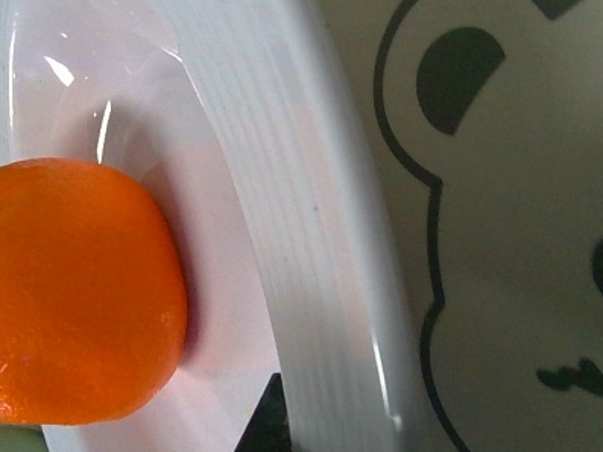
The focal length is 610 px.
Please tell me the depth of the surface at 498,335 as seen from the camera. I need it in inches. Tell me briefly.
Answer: Around 3.9 inches.
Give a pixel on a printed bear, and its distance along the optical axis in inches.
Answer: 580,109, 3.3 inches
